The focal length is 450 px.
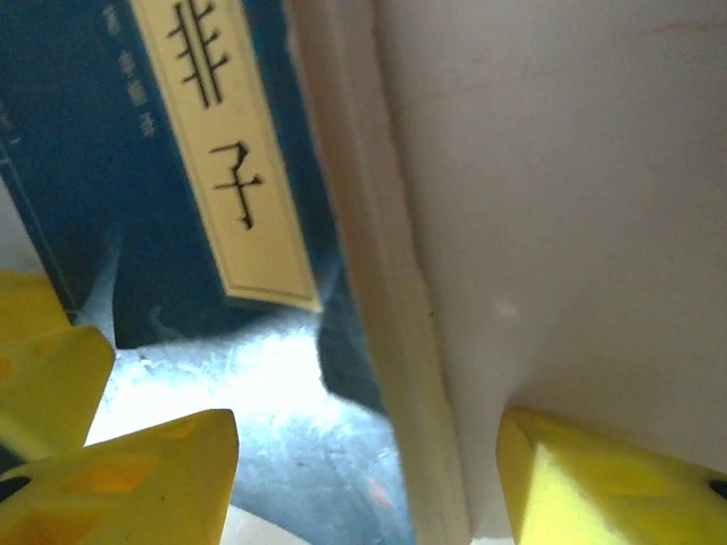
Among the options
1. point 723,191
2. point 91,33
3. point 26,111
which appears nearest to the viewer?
point 723,191

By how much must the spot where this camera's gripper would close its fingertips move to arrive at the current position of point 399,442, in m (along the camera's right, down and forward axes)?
(0.007, 0.003, 0.003)

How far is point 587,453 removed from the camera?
7.2cm

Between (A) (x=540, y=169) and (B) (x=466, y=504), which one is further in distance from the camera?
(B) (x=466, y=504)

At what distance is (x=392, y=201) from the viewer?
0.264ft

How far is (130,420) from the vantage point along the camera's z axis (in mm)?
168

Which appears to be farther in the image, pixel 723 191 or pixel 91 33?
pixel 91 33

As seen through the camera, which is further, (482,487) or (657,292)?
(482,487)

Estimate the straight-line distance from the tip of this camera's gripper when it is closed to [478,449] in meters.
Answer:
0.03

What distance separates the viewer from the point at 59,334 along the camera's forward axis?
0.12 m

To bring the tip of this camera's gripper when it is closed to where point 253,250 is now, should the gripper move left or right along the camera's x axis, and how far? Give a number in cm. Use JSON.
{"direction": "left", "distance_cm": 2.3}

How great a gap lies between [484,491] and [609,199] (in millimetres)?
72

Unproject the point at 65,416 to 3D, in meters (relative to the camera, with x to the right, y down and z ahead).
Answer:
(-0.077, 0.037, 0.115)

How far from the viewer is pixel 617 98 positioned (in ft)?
0.21

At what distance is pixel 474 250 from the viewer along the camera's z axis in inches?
3.23

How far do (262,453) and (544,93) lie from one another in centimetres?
11.5

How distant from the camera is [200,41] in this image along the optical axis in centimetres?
7.6

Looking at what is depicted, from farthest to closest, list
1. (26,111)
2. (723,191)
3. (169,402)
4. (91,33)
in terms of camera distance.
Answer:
(169,402) → (26,111) → (91,33) → (723,191)

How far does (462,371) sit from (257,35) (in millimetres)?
73

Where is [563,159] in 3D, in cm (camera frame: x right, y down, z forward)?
(3.2, -1.8, 7.0)

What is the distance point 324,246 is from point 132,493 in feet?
0.16

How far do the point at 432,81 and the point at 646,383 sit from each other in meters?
0.06

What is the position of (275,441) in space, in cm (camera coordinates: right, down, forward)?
(-2.4, 4.6, 12.2)

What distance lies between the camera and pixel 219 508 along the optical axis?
85 millimetres

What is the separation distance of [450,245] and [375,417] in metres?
0.04

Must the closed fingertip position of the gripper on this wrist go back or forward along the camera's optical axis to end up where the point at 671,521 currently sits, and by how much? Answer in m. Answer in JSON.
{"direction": "back", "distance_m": 0.036}

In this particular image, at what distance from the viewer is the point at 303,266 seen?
0.284 ft
